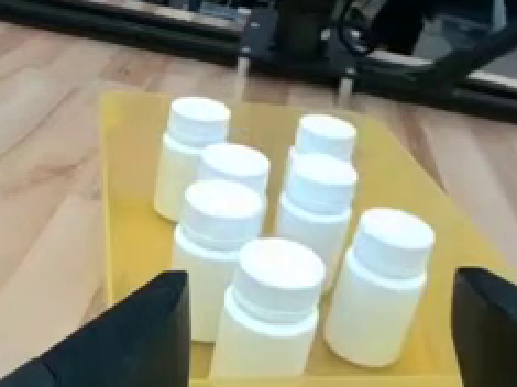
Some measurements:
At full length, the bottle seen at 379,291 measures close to 8 centimetres.
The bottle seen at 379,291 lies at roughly 33 centimetres from the camera.
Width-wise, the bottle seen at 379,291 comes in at 4 centimetres.
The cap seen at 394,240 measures 3 centimetres across.
